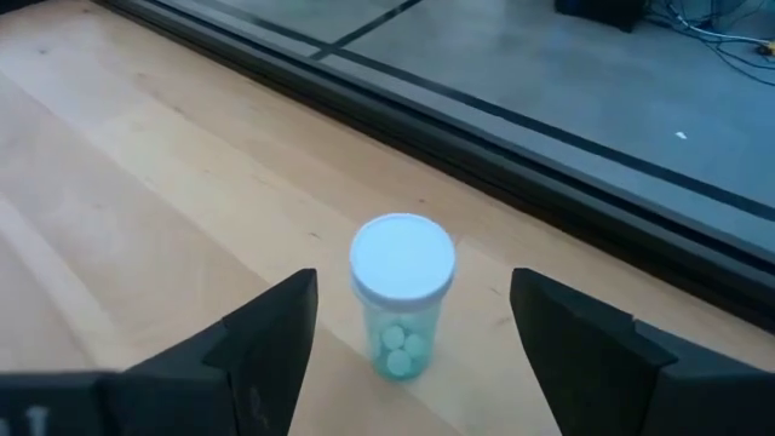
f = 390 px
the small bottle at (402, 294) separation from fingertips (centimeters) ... 1.9
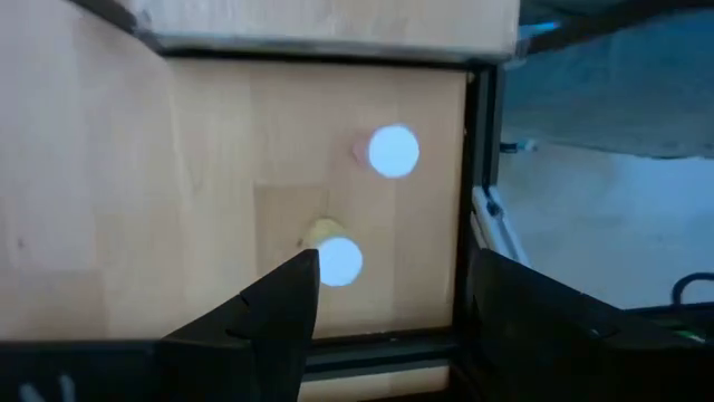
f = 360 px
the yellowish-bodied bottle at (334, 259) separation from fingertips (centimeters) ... 8.1
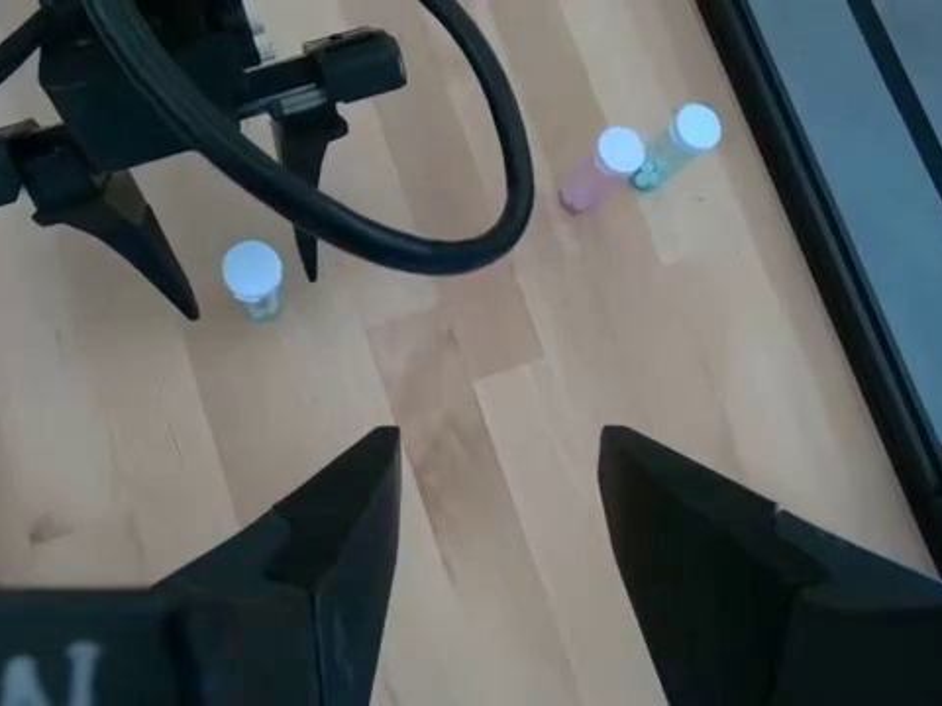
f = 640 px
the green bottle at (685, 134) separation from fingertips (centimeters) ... 29.8
